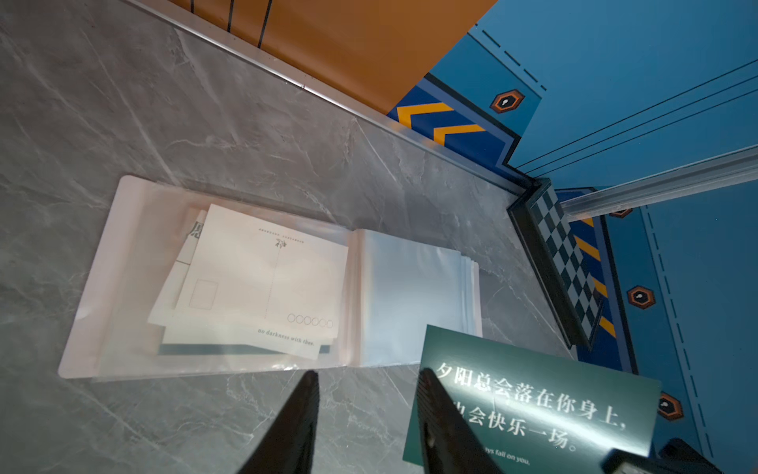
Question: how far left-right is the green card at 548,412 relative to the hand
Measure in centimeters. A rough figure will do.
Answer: 11 cm right

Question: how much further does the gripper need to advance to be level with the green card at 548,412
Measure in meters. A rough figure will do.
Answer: roughly 0.04 m

